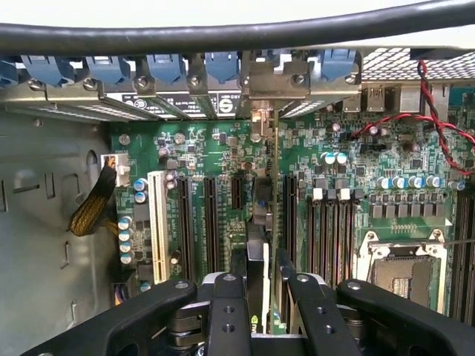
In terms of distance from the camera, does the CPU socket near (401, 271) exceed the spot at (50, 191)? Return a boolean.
True
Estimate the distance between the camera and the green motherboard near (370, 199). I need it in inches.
9.2 inches.
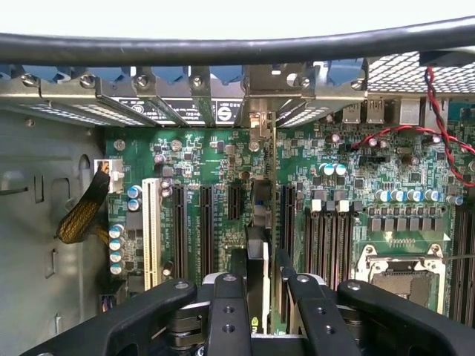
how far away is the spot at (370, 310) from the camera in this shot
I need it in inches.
3.7 inches.
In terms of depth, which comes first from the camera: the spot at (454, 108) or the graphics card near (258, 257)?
The graphics card near (258, 257).
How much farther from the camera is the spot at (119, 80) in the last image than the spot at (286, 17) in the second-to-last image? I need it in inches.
1.3 inches.
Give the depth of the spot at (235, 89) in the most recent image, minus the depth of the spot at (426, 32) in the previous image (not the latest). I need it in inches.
1.5 inches.
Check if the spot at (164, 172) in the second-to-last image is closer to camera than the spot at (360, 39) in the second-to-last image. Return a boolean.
False
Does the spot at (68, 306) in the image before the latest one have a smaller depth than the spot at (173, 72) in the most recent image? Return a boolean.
False
